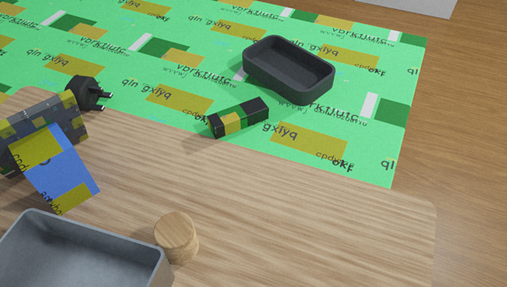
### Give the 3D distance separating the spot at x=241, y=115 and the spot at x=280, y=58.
13.0 centimetres.

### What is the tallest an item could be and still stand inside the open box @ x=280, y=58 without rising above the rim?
1.9 centimetres.

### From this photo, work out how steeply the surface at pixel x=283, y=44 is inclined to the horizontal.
90 deg.

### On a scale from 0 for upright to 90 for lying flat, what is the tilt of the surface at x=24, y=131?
28 deg.

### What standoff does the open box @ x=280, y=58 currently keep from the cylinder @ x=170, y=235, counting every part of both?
19.3 centimetres.

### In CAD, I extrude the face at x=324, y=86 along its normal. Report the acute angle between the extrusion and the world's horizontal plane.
0 deg.

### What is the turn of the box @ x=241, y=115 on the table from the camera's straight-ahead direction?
63 deg.

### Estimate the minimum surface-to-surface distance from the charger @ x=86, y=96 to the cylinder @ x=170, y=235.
17.9 centimetres.

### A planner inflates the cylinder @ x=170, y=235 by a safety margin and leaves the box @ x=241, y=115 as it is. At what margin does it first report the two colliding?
10.8 centimetres.

